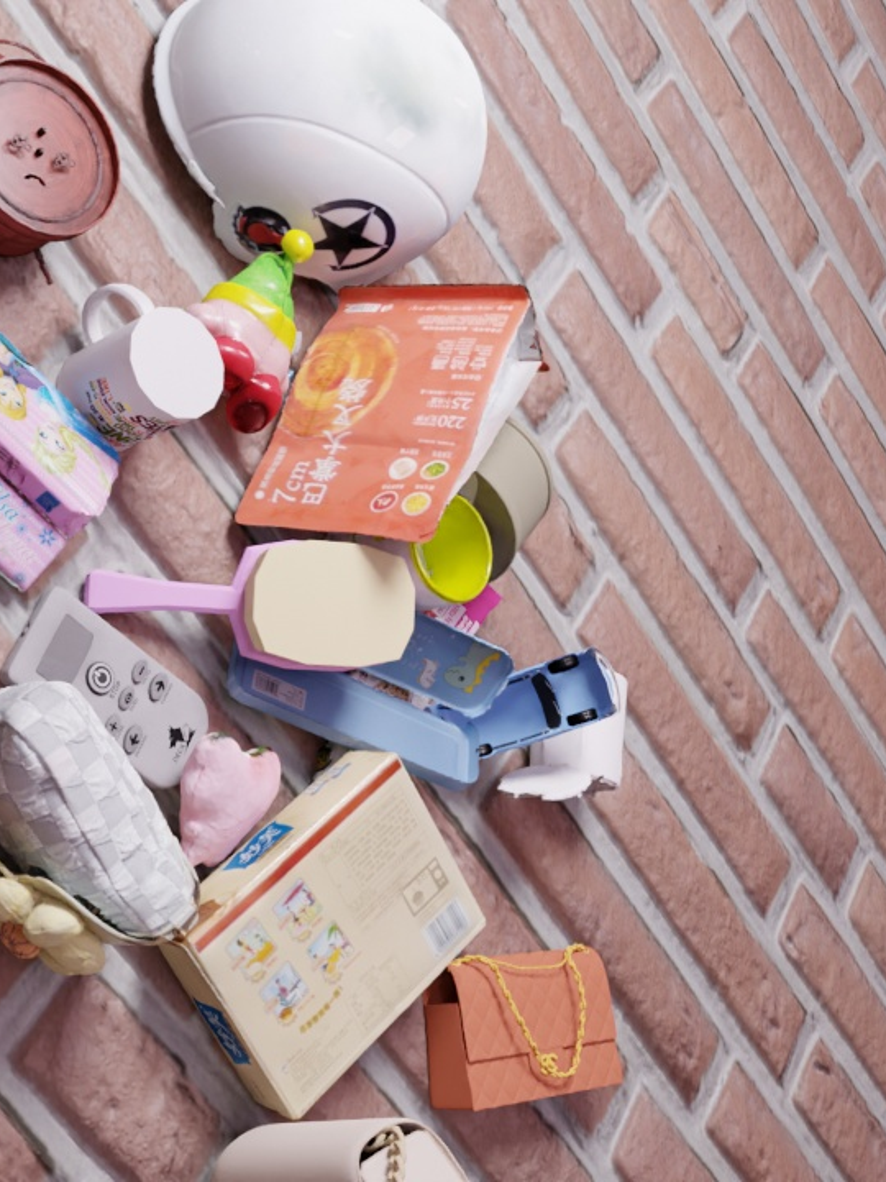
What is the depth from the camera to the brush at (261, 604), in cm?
102.2
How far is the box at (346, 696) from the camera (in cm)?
109.8
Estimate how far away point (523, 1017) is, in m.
1.133
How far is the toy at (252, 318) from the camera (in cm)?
109.0
